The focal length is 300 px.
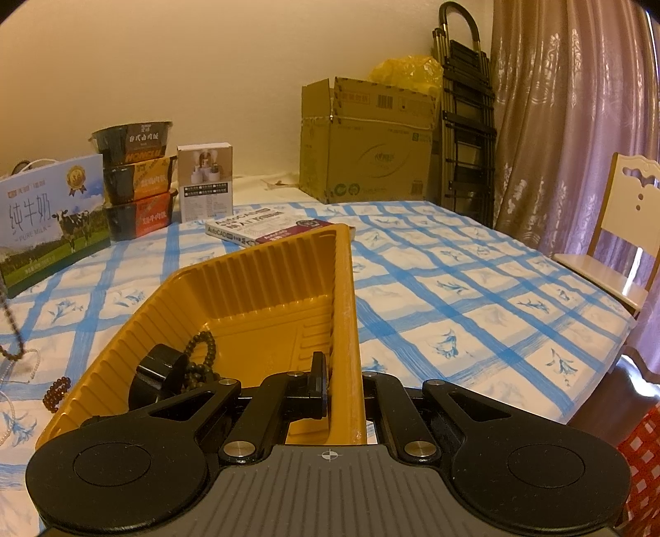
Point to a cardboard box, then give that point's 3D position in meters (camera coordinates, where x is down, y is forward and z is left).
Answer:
(367, 141), at (-0.449, 0.883, -0.118)

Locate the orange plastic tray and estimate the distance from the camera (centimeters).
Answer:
(264, 281), 32.9 centimeters

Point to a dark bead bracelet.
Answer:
[202, 351]

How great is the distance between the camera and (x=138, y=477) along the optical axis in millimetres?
42

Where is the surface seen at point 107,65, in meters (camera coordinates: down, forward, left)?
(-0.904, 0.768, 0.914)

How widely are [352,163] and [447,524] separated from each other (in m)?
0.96

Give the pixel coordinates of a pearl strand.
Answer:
[21,364]

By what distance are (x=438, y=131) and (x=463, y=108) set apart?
30.3 cm

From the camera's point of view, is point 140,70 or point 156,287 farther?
point 140,70

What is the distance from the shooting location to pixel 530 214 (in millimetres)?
1457

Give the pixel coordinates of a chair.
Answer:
[623, 231]

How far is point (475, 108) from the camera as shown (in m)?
1.46

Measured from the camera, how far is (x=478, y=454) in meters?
0.05

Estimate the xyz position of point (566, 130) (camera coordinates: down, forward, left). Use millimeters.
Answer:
(-776, 1059, -1187)

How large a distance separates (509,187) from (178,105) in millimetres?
1762

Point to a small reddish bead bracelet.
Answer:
(56, 395)

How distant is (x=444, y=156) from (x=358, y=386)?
1608mm

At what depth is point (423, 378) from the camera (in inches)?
11.18

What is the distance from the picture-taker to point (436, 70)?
113.4 cm

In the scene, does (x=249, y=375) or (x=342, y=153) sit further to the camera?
(x=342, y=153)

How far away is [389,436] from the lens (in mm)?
63

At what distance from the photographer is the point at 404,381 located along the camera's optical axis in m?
0.28

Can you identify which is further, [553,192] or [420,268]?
[553,192]
